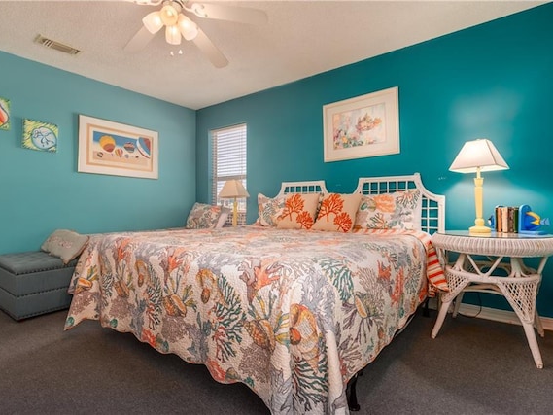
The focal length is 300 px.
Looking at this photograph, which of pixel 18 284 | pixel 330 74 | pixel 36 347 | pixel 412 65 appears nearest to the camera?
pixel 36 347

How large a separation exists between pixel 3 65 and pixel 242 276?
11.3 ft

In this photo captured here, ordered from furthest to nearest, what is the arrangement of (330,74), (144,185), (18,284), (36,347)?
(144,185) > (330,74) > (18,284) > (36,347)

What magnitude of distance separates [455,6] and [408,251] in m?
1.92

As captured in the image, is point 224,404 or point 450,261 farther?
point 450,261

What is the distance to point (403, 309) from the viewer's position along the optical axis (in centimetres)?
178

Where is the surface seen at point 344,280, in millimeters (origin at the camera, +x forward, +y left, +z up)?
(1199, -273, -293)

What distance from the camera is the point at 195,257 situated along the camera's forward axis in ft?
4.79

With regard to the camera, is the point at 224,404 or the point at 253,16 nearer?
the point at 224,404

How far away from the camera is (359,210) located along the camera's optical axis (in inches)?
107

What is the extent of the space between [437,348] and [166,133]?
408 cm

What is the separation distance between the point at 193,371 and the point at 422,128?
2715 mm

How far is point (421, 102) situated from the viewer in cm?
281

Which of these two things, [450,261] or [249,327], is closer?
[249,327]

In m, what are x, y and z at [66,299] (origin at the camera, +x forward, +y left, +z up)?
(2.63, 1.87, -0.82)

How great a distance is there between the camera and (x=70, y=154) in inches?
132

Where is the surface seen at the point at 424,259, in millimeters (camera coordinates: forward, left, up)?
(2196, -1083, -378)

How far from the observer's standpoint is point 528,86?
2335mm

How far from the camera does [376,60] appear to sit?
9.99ft

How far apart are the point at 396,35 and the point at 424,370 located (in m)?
2.64

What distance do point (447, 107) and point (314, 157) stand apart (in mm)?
1399

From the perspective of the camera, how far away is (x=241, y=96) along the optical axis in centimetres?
416
